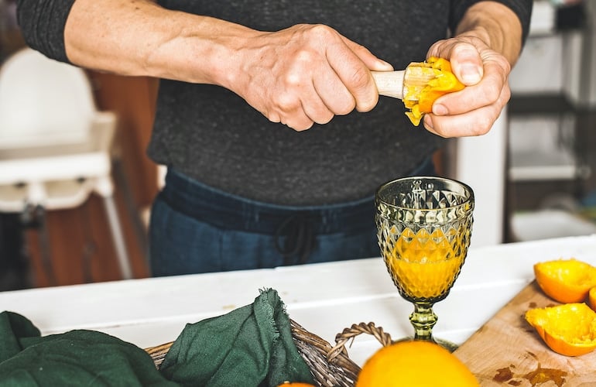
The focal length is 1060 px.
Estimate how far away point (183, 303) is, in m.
1.181
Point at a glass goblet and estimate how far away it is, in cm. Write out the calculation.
Pixel: (423, 241)
Edge pixels: (423, 176), (425, 339)
Span in pixels = sqrt((425 - 423)^2 + (339 - 176)^2) = 163 px
Real span: about 15.1 cm
Depth = focal length * real span / span in pixels = 1060 * 15.1 / 163 = 98.2 cm
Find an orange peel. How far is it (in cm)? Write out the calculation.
Pixel: (427, 88)
Edge pixels: (405, 114), (447, 60)
Span in pixels = sqrt((447 - 405)^2 + (114 - 60)^2) = 68 px
Real span: about 6.4 cm
Depth = focal length * real span / span in pixels = 1060 * 6.4 / 68 = 99.8 cm
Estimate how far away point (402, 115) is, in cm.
129.9
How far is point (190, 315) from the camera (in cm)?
115.5
